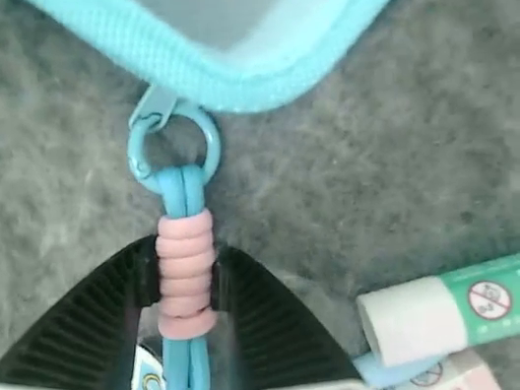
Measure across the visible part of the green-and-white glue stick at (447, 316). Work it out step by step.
Real span ≈ 2.1 cm
Edge pixels: (437, 275), (456, 351)
Span in pixels = √((456 − 437)² + (351 − 275)²) = 78 px
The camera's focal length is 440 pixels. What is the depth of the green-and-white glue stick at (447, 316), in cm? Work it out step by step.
Depth = focal length × real span / span in pixels = 440 × 2.1 / 78 = 11.8 cm
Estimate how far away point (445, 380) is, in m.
0.13
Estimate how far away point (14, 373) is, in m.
0.08
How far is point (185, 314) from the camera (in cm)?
12.1
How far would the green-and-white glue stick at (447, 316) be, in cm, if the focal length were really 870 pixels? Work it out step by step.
Depth = focal length × real span / span in pixels = 870 × 2.1 / 78 = 23.4 cm
